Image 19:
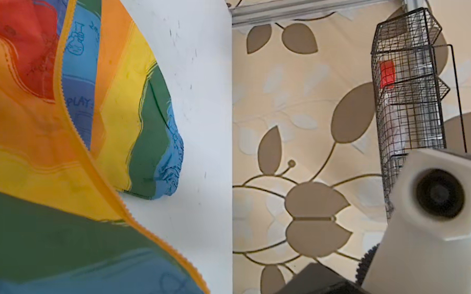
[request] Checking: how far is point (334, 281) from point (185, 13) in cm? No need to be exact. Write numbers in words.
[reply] Forty-eight centimetres
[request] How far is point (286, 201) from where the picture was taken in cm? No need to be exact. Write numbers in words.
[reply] Seventy-nine centimetres
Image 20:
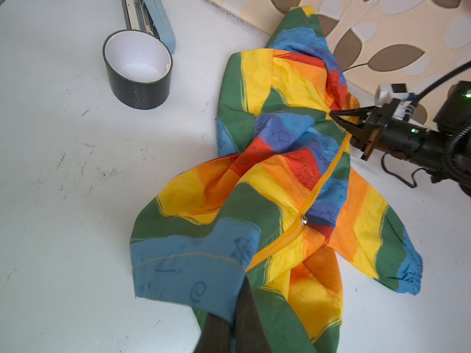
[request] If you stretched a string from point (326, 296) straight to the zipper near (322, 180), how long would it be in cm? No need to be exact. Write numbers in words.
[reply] Fifteen centimetres
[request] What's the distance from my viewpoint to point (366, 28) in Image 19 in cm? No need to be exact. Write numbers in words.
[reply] Eighty-two centimetres
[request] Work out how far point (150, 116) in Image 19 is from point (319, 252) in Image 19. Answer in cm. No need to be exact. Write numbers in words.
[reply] Fifty-one centimetres
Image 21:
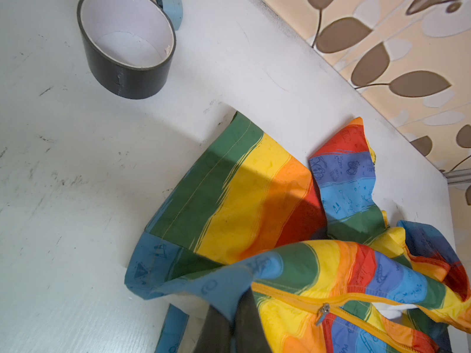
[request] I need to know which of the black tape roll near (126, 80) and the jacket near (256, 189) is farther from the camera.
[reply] The jacket
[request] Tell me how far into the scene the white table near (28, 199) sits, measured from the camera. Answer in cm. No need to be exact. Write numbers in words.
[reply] Seventeen centimetres
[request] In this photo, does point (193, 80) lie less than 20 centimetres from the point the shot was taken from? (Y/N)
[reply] N
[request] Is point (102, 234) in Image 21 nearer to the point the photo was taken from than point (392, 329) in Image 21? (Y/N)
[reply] Y
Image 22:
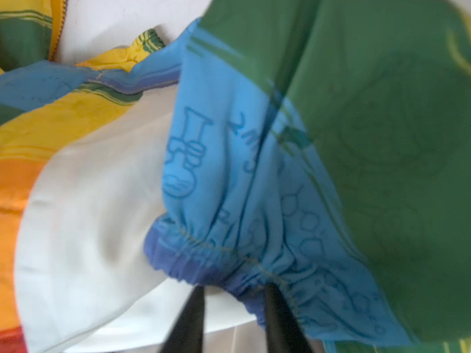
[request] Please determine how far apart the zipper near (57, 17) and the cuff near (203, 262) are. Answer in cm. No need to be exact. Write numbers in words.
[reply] Twenty-two centimetres
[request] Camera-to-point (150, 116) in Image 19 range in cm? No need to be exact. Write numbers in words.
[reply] Forty-one centimetres
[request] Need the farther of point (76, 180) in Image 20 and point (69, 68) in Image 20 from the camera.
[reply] Point (69, 68) in Image 20
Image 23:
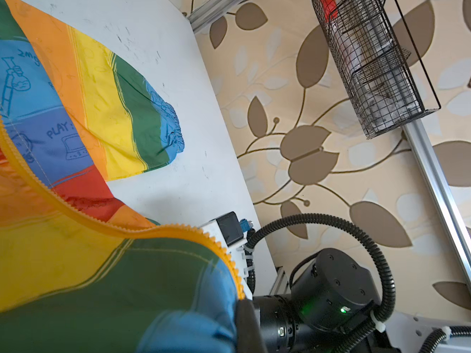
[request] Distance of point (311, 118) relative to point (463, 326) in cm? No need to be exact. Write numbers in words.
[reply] Forty-eight centimetres
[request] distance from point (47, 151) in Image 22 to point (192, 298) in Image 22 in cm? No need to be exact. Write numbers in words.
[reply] Eight centimetres
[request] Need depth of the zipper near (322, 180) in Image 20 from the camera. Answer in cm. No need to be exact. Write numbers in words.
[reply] Thirty-one centimetres
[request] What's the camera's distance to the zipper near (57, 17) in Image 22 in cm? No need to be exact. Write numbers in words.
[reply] Eighteen centimetres
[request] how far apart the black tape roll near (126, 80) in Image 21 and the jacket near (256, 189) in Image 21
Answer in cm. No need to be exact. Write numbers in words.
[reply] Nineteen centimetres
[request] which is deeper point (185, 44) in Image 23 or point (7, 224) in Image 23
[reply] Point (185, 44) in Image 23
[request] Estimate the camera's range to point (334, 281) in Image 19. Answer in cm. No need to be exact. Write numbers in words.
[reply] Nineteen centimetres
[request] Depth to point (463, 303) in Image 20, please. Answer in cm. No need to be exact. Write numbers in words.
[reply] Forty-two centimetres
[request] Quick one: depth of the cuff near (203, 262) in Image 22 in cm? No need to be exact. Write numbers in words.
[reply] Ten centimetres
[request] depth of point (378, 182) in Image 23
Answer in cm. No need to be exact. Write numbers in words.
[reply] Fifty-eight centimetres
